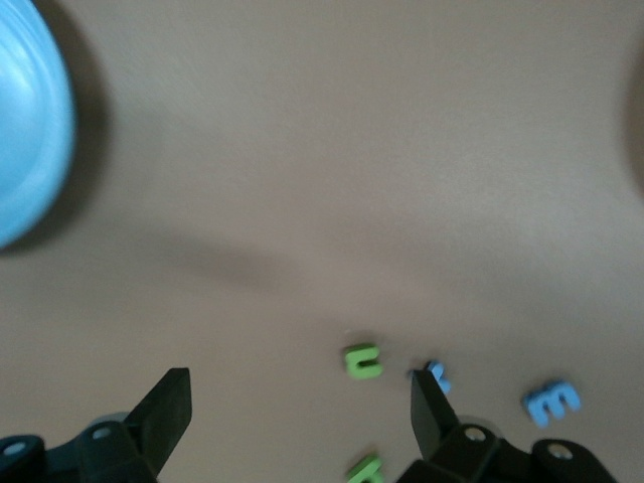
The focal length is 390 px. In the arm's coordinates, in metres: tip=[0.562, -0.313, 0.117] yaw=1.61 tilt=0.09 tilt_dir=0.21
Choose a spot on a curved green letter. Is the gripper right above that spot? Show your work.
Curved green letter: pixel (362, 358)
Going straight down, the gripper lands at: (308, 301)
Gap right in the image ≈ 0.039 m
Gap up in the image ≈ -0.045 m
Image right, in the arm's axes = (cos(yaw), sin(yaw)) = (cos(1.61), sin(1.61)) = (-0.039, 0.999)
Image up, in the arm's axes = (-sin(yaw), cos(yaw)) = (-0.999, -0.039)
Move = gap right * image right + gap up * image up = 0.039 * (-0.039, 0.999) + (-0.045) * (-0.999, -0.039) = (0.043, 0.041) m
Goal = tip + move = (0.562, -0.313) + (0.043, 0.041) = (0.605, -0.272) m
Length of the move = sqrt(0.043^2 + 0.041^2) = 0.059 m
Lined up (within 0.02 m)? 0.059 >= 0.02, so no
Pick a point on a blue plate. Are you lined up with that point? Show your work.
Blue plate: pixel (25, 132)
Going straight down, the gripper lands at: (308, 301)
Gap right in the image ≈ -0.179 m
Gap up in the image ≈ 0.122 m
Image right, in the arm's axes = (cos(yaw), sin(yaw)) = (cos(1.61), sin(1.61)) = (-0.039, 0.999)
Image up, in the arm's axes = (-sin(yaw), cos(yaw)) = (-0.999, -0.039)
Move = gap right * image right + gap up * image up = -0.179 * (-0.039, 0.999) + 0.122 * (-0.999, -0.039) = (-0.115, -0.184) m
Goal = tip + move = (0.562, -0.313) + (-0.115, -0.184) = (0.447, -0.497) m
Length of the move = sqrt((-0.115)^2 + (-0.184)^2) = 0.217 m
Lined up (within 0.02 m)? 0.217 >= 0.02, so no
